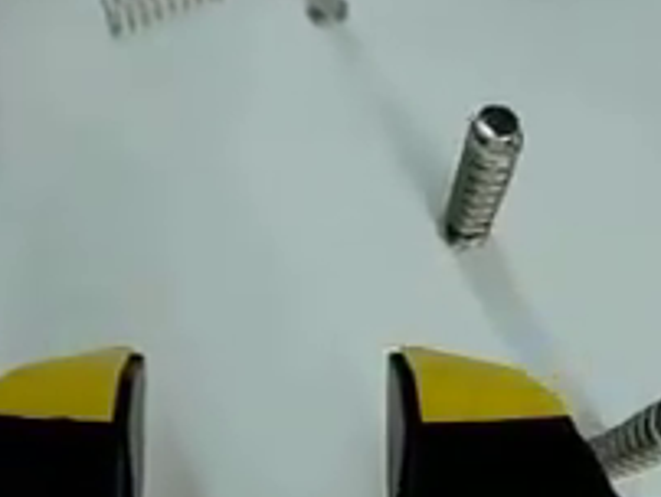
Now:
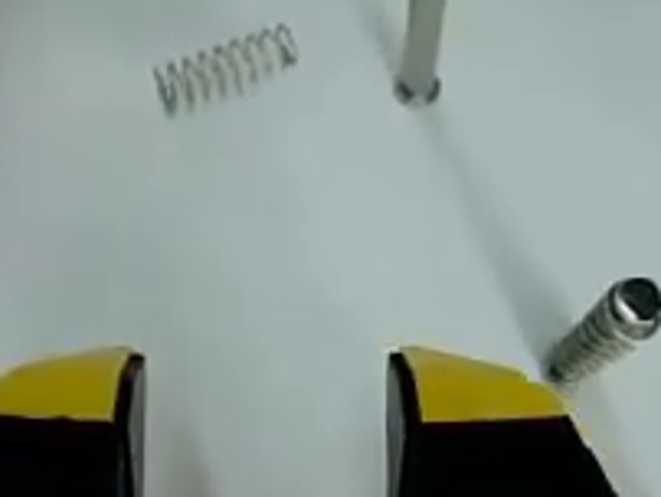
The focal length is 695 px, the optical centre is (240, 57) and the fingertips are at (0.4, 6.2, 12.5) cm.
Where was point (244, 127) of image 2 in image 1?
[180, 52]
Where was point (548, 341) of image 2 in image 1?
[446, 209]
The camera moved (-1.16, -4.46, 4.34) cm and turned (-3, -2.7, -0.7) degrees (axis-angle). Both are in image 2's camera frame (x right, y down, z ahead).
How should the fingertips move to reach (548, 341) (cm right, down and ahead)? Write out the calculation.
Match in image 1: (446, 209)
Lens distortion: too large to triangulate
Estimated depth ≈ 17.7 cm
Right of the camera ≈ 9.0 cm
Down from the camera ≈ 8.3 cm
Offset = (right, down, depth) - fingertips = (9.0, 8.3, 17.7) - (0.4, 6.2, 12.5) = (8.6, 2.1, 5.2) cm
Would the fingertips close on that exact spot? no
